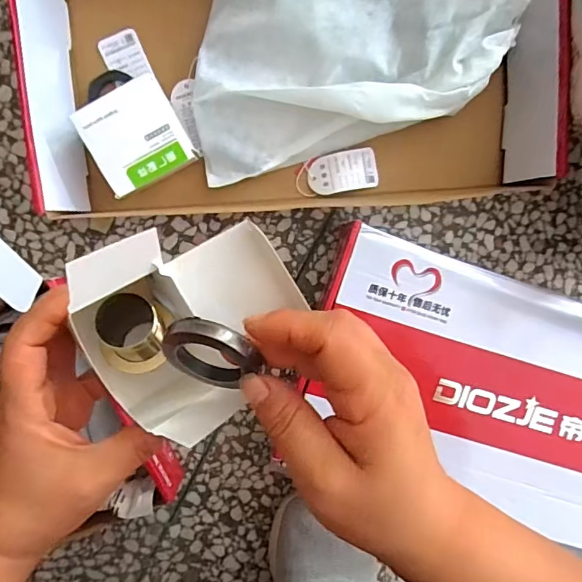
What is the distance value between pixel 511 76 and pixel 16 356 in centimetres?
44.3

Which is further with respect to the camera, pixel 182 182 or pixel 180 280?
pixel 182 182

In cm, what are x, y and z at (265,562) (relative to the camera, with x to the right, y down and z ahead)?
(-2.6, 27.7, 48.3)

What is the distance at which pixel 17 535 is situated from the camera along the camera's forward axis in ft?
0.758

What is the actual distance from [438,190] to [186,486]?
377 mm

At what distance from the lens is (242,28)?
15.34 inches

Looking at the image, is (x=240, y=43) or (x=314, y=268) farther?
(x=314, y=268)

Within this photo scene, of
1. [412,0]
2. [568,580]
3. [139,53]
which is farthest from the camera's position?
[139,53]

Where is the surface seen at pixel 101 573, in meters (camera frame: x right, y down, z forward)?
(-0.191, 0.284, 0.477)

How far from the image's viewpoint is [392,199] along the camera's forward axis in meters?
0.446

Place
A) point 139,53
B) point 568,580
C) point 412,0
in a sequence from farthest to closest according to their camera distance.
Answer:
point 139,53
point 412,0
point 568,580

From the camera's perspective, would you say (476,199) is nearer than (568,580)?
No

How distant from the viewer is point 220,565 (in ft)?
1.583

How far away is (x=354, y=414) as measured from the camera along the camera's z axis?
7.36 inches

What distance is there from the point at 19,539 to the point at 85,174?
29.8 centimetres

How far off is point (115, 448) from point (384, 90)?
318mm

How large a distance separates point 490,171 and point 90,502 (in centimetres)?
41.2

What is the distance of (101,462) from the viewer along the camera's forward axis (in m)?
0.240

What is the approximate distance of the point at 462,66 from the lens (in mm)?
378

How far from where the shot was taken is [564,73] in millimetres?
376

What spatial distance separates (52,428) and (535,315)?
36.3 cm

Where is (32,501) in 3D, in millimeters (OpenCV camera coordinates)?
(-125, 102, 230)

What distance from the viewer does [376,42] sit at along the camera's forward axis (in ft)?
1.284
